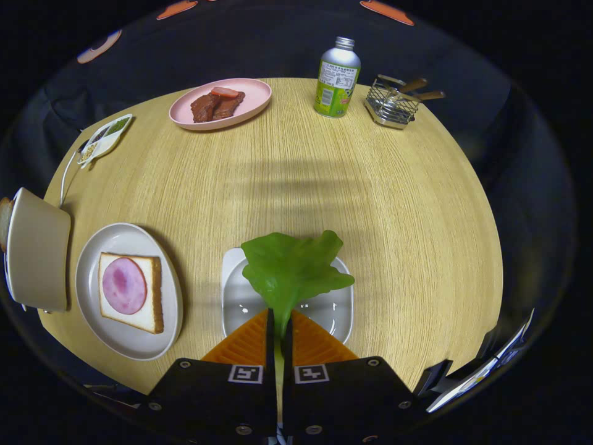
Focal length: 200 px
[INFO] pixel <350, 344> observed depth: 0.194 m.
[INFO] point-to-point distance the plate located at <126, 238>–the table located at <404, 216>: 0.397 m.
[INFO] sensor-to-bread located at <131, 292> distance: 0.173 m.
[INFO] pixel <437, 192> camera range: 0.289 m.
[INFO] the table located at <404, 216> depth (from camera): 0.264 m.
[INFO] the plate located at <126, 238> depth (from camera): 0.208 m.
